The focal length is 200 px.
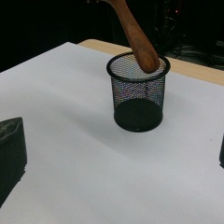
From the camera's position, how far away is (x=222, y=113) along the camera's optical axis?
13.45 inches

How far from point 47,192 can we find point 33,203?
0.020m

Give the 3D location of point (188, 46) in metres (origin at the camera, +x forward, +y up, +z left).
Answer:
(1.900, 0.610, -0.702)

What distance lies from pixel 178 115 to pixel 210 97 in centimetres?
8.1

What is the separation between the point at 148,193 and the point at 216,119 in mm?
172

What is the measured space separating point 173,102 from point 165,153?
121 mm

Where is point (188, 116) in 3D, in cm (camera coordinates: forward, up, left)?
(34.3, -0.7, -12.8)

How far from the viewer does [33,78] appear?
18.98 inches

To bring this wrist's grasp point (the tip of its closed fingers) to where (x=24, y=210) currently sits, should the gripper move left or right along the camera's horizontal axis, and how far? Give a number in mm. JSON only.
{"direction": "left", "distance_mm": 110}

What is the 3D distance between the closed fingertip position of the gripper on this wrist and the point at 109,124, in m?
0.230

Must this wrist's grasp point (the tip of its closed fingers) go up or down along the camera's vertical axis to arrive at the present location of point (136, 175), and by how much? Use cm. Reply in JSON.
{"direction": "down", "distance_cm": 7.6}

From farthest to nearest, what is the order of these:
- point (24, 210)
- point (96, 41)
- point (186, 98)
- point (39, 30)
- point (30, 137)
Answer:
1. point (39, 30)
2. point (96, 41)
3. point (186, 98)
4. point (30, 137)
5. point (24, 210)

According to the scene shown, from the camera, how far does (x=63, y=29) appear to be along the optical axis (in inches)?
40.48

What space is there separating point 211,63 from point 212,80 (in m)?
1.431

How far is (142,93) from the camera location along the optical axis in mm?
276

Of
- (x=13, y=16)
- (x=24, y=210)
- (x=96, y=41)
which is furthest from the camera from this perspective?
(x=13, y=16)

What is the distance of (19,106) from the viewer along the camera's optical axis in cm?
40.3

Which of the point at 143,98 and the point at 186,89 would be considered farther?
the point at 186,89

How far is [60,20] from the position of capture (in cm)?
99.4

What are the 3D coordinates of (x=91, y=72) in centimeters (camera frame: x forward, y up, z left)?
(48.5, 9.5, 5.1)

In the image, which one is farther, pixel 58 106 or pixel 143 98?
pixel 58 106

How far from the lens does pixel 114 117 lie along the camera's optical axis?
0.346 m

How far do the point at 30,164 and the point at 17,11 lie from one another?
785mm

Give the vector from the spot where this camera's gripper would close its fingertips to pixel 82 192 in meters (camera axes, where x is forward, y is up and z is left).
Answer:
(0.140, -0.095, 0.041)

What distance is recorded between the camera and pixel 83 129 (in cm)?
33.9

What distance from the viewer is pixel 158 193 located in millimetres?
245

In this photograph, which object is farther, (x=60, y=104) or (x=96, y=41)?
(x=96, y=41)
